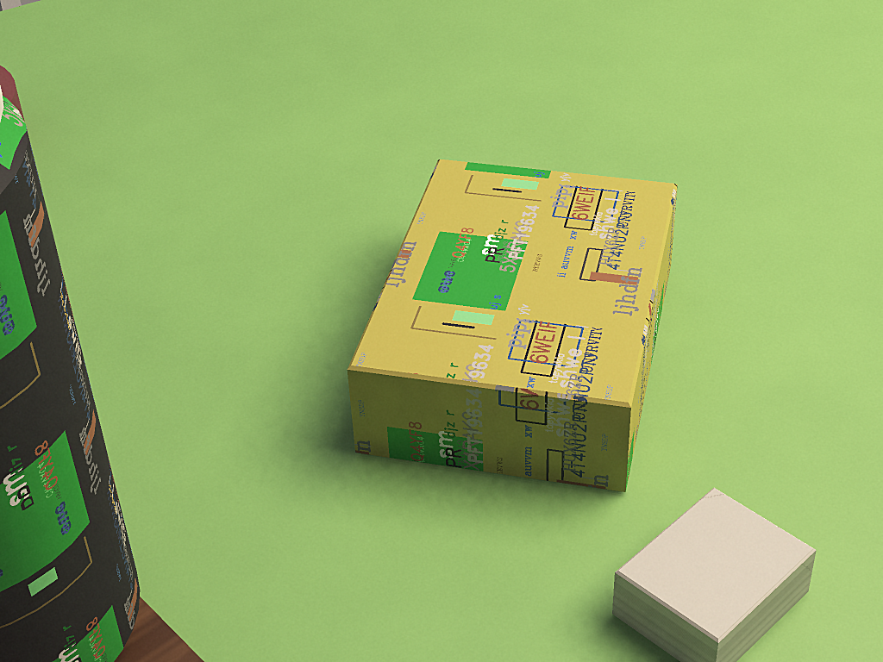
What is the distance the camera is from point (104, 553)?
0.30 metres

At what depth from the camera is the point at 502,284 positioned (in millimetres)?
375

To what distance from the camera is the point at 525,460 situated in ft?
1.18

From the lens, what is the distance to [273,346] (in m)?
0.41

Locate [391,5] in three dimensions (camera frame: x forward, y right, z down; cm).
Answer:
(55.5, -1.9, -12.2)

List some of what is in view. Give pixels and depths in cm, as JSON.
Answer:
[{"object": "box", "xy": [517, 325], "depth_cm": 36.2}]

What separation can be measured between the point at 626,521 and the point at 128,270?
0.17 meters

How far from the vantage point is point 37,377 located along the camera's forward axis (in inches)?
10.42

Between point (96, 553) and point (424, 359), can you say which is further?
point (424, 359)

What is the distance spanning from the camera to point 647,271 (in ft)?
1.24

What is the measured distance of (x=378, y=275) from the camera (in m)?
0.43

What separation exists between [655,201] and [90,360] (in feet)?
0.52

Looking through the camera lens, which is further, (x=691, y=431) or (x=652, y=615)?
(x=691, y=431)

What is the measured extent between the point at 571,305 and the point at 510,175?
0.06 m

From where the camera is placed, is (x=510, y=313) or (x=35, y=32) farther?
(x=35, y=32)

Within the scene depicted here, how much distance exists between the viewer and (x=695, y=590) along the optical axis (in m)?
0.32

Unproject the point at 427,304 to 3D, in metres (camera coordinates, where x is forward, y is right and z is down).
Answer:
(0.370, -0.004, -0.007)

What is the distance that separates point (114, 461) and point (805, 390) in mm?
178
